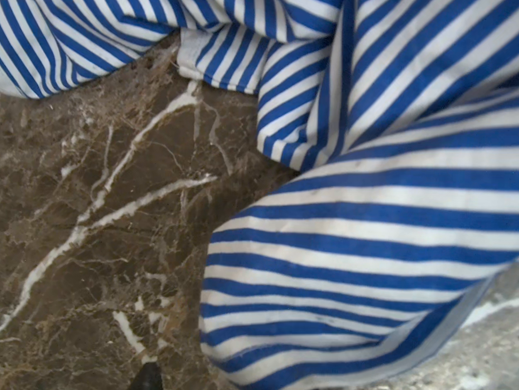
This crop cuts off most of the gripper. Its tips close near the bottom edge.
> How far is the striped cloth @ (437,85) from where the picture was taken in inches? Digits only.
3.0
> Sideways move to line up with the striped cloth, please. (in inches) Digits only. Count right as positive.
+2.3
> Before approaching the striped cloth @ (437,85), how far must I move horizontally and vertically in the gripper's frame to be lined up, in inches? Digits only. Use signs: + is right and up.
(+2.3, +3.3)
